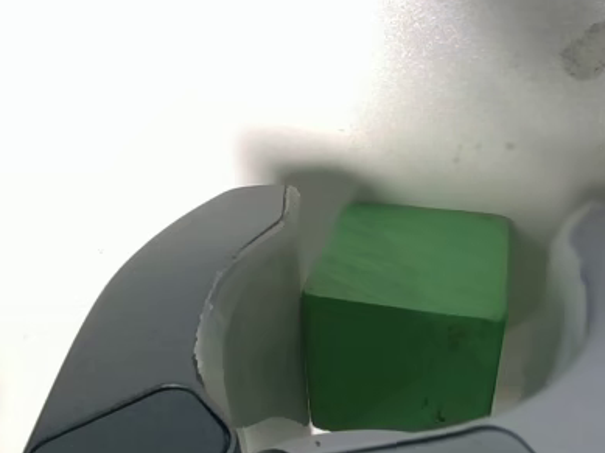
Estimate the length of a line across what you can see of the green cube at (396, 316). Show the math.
True size ≈ 3.8 cm
Opposite edges: (302, 315), (505, 319)
Apparent size = √((505 − 302)² + (319 − 315)²) = 203 px
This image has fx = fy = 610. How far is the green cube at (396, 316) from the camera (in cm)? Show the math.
Distance = focal length × true size / apparent size = 610 × 3.8 / 203 = 11.4 cm
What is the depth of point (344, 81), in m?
0.14
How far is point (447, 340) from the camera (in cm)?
11.3
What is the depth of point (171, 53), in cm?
14.8
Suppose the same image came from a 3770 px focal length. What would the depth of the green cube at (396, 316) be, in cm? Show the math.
Distance = focal length × true size / apparent size = 3770 × 3.8 / 203 = 70.6 cm
